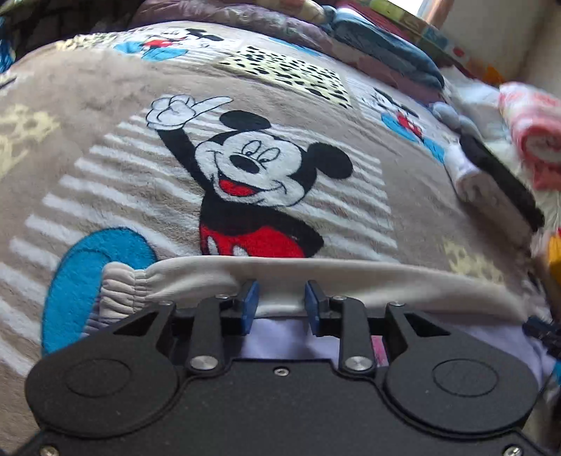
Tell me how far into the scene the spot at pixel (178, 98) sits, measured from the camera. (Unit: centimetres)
About 28.4 cm.
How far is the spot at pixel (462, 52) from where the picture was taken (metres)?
About 1.031 m.
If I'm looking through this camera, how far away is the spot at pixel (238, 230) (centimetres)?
About 17.9 cm.
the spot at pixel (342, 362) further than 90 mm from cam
No.
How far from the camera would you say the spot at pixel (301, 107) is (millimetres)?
About 357 mm.
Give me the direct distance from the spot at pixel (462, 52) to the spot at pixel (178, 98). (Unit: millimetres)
About 1675 mm.
